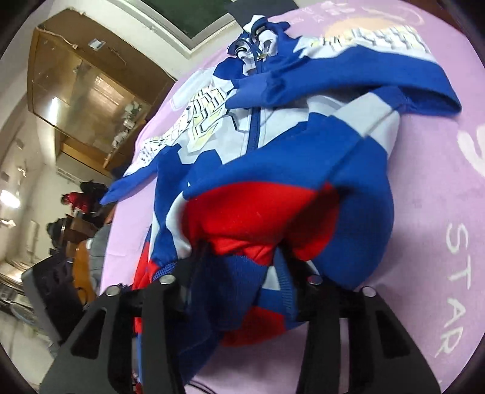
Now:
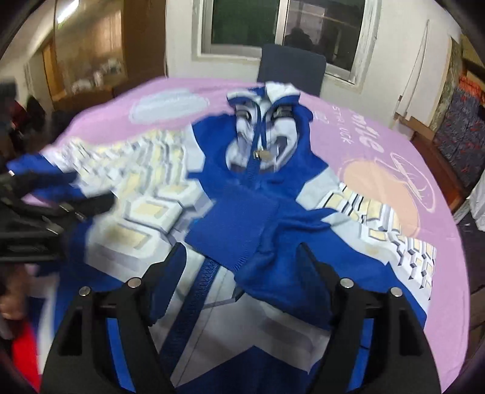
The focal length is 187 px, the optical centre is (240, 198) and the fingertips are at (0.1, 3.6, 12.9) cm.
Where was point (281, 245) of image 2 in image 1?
[284, 78]
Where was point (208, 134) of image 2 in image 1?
[225, 71]
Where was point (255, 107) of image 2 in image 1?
[244, 42]
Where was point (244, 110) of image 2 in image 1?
[239, 48]
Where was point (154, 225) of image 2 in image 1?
[219, 117]
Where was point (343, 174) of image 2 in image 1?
[325, 34]
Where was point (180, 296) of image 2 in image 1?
[246, 132]
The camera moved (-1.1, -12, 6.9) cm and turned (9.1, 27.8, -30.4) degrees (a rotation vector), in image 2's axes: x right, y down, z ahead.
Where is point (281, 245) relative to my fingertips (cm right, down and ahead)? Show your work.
Match in image 1: (284, 78)
Lens distortion: too large to triangulate
Estimated depth ≈ 13.2 cm
Right of the camera = (x - centre x) × depth / focal length = (281 - 240) × 13.2 / 187 = 2.9 cm
Down from the camera = (y - centre y) × depth / focal length = (245 - 198) × 13.2 / 187 = 3.3 cm
Offset = (right, down, depth) - fingertips = (2.9, 3.3, 13.2) - (0.1, 3.6, 12.9) = (2.8, -0.3, 0.3) cm
Would closing now pinch that exact spot? maybe
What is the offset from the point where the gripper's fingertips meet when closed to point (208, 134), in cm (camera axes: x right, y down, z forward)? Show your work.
Match in image 1: (225, 71)
Lens distortion: too large to triangulate
Estimated depth ≈ 21.9 cm
Right of the camera ≈ -4.0 cm
Down from the camera ≈ -8.0 cm
Offset = (right, down, depth) - fingertips = (-4.0, -8.0, 21.9) - (0.1, 3.6, 12.9) = (-4.1, -11.6, 9.0) cm
Would closing now pinch that exact spot? no
